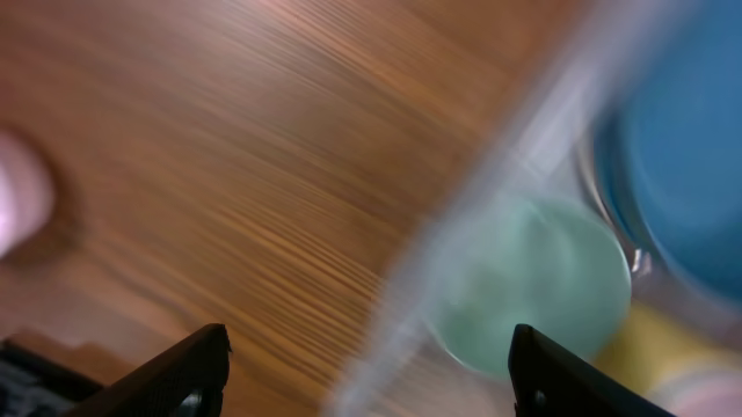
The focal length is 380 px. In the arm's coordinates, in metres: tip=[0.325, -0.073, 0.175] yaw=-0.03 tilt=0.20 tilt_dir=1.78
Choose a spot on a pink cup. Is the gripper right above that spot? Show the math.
Pink cup: at (27, 195)
Where the gripper would land: (383, 190)
Offset right in the image: about -0.281 m
Offset up in the image: about -0.010 m
Image right, in the arm's axes = (cos(yaw), sin(yaw)) = (cos(-0.03), sin(-0.03)) = (1.000, -0.030)
Image up, in the arm's axes = (-sin(yaw), cos(yaw)) = (0.030, 1.000)
Move = offset right * image right + offset up * image up = -0.281 * (1.000, -0.030) + (-0.010) * (0.030, 1.000) = (-0.281, -0.002) m
Target = tip + move = (0.325, -0.073) + (-0.281, -0.002) = (0.044, -0.075) m
Distance to move = sqrt((-0.281)^2 + (-0.002)^2) = 0.281 m
Lined up (within 0.02 m)? 0.281 >= 0.02, so no
